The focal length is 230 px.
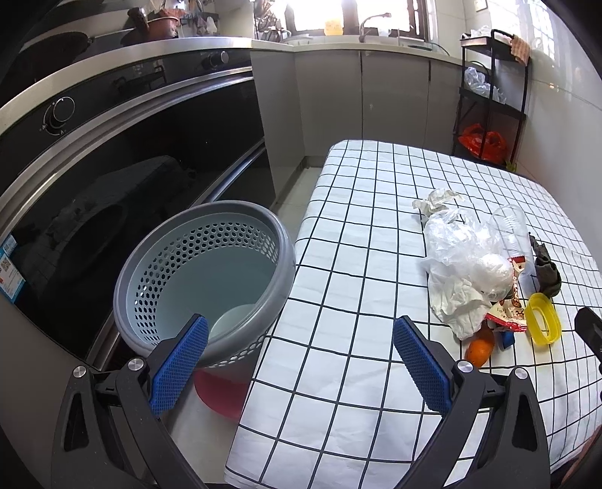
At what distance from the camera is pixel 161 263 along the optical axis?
350 millimetres

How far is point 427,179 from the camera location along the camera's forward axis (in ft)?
1.312

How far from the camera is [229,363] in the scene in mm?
213

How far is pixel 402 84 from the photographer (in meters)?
0.861

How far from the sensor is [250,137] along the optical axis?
0.711 metres

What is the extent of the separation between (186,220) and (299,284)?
236 millimetres

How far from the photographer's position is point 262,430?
0.491ft

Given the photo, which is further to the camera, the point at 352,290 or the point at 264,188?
the point at 264,188

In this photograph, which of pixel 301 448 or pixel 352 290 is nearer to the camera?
pixel 301 448

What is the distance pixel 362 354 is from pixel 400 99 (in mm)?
1239

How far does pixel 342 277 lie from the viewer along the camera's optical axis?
259mm

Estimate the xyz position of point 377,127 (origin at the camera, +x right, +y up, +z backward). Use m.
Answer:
(0.421, 0.682, -1.087)

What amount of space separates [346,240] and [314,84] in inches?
44.47

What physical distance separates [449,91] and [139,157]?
1328 millimetres

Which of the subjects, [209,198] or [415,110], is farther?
[415,110]

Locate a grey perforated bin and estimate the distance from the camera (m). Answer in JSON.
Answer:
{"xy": [205, 278], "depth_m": 0.424}

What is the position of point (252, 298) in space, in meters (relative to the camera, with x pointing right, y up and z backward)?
(-0.105, -0.101, -0.483)

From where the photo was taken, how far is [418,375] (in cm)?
7.8

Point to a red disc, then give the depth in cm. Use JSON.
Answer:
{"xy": [222, 395], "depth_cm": 38.4}
